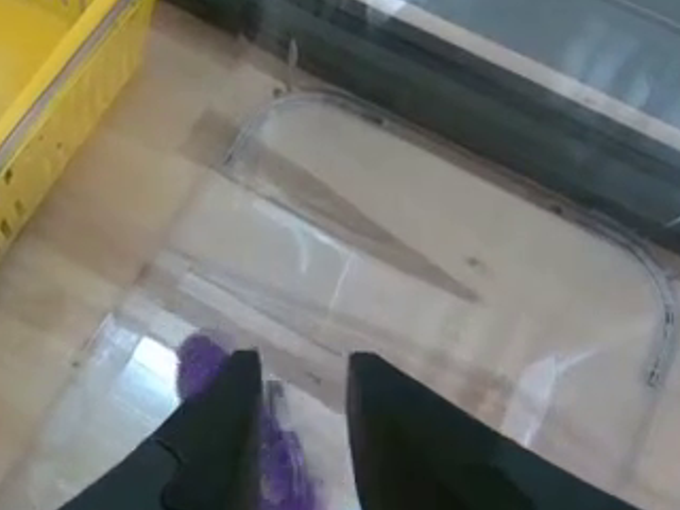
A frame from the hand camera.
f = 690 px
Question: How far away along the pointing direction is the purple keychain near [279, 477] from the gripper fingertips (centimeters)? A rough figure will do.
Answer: 5

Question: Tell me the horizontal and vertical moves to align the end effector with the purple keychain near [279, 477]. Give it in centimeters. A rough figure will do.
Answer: 0 left; 6 down

